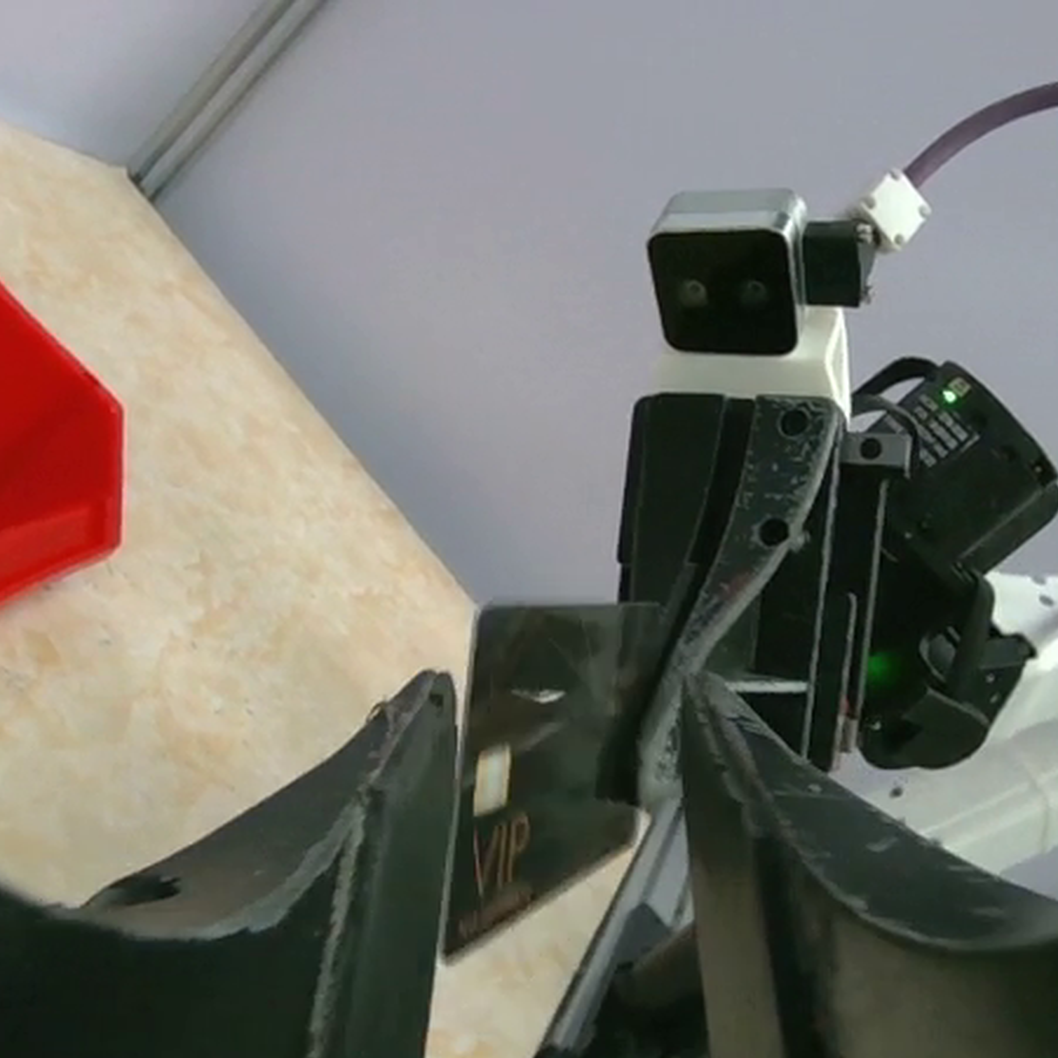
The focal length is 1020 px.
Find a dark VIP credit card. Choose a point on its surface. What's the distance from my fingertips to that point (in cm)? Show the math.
Where the fingertips would meet: pixel (565, 695), depth ≈ 14.9 cm
Dark VIP credit card: pixel (566, 658), depth ≈ 18.2 cm
Ahead = object depth − fingertip depth = 18.2 − 14.9 = 3.3 cm
Right of the fingertips ≈ 0.0 cm
Down from the fingertips ≈ -0.2 cm
Straight-line distance = √(ahead² + right² + down²) = √(3.3² + 0.0² + (-0.2)²) = 3.3 cm
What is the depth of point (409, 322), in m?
0.879
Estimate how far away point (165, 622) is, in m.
0.491
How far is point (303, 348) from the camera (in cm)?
90.6
